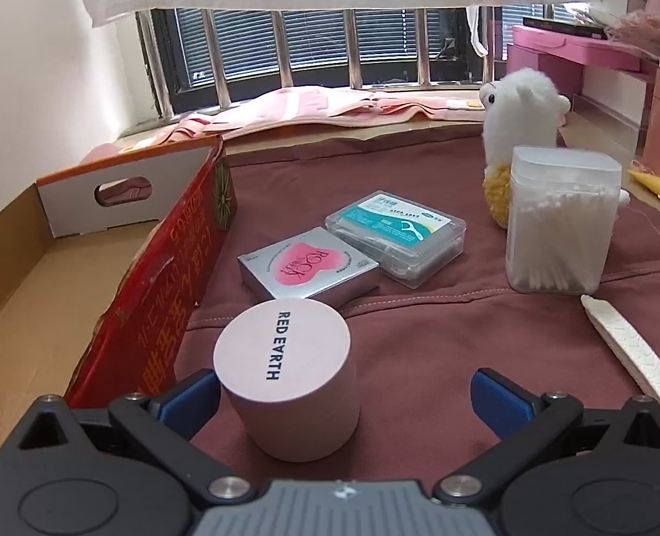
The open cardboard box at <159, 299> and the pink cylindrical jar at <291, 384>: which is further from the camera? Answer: The open cardboard box
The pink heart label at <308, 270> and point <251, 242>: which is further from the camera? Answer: Point <251, 242>
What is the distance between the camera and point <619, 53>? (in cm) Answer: 39.1 cm
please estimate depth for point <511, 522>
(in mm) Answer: 46 mm
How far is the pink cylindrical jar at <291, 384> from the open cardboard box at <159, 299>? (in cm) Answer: 9.1 cm
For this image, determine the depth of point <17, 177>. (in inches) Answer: 18.6 in
